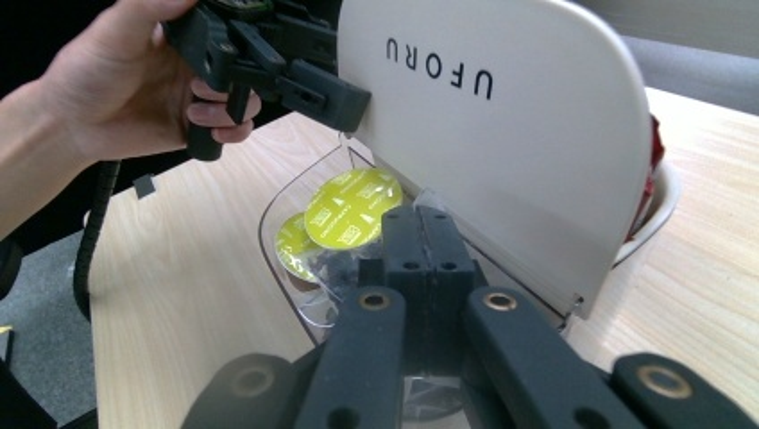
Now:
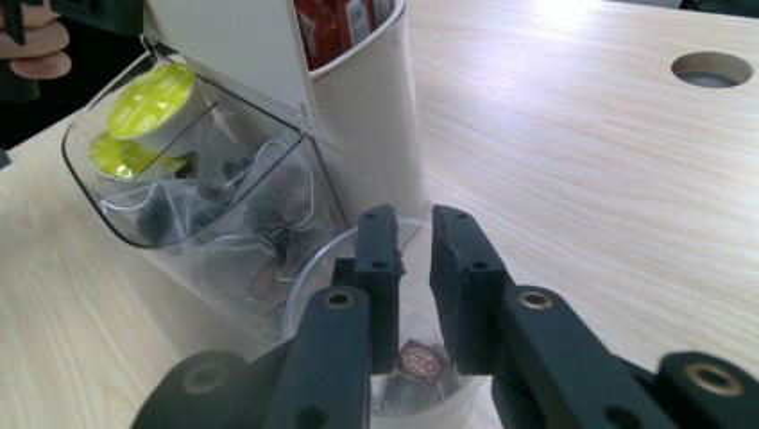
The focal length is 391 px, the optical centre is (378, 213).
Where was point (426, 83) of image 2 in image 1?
hidden
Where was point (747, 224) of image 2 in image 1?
out of view
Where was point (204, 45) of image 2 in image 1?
[439, 179]
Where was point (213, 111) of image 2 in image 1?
hidden
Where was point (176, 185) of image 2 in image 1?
hidden
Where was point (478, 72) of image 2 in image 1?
hidden
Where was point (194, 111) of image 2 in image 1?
hidden
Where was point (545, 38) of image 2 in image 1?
[719, 160]
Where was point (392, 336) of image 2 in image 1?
on the gripper
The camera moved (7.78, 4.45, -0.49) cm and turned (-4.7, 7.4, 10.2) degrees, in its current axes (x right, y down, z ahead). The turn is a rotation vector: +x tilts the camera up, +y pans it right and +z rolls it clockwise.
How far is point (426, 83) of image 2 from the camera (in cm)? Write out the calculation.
Same point in image 1: hidden, so can't triangulate
Estimated depth ≈ 36.1 cm
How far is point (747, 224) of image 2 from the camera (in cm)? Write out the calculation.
Same point in image 1: out of view, so can't triangulate
Estimated depth ≈ 21.4 cm
